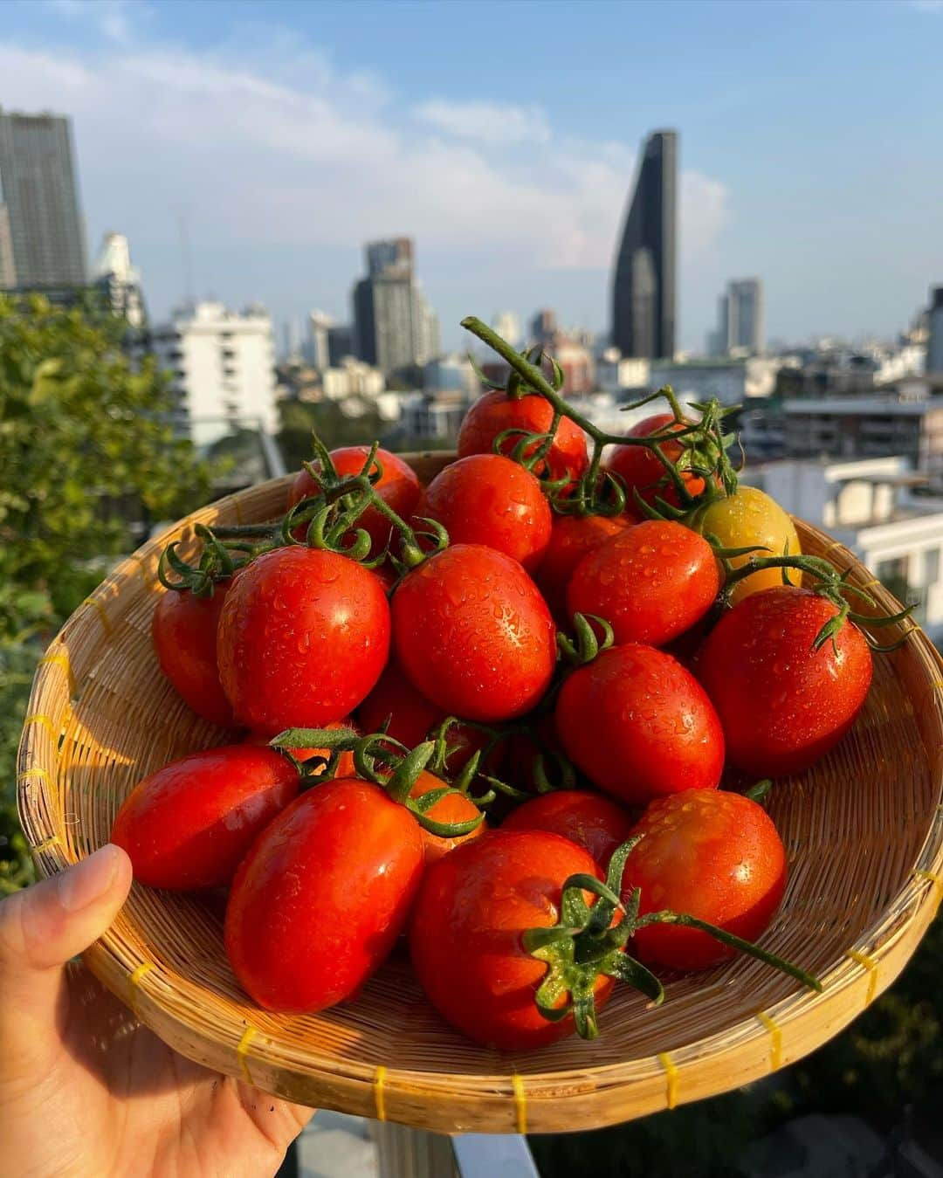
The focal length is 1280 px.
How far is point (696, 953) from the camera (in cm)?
31.8
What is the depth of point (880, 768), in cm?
37.8
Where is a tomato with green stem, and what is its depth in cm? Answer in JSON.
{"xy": [783, 680], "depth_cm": 35.8}
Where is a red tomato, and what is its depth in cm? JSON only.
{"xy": [321, 895], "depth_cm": 29.4}
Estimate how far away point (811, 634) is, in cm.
35.6
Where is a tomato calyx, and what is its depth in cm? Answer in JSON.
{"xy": [607, 945], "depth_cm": 28.1}
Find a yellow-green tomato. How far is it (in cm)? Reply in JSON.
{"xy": [750, 530], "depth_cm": 39.8}
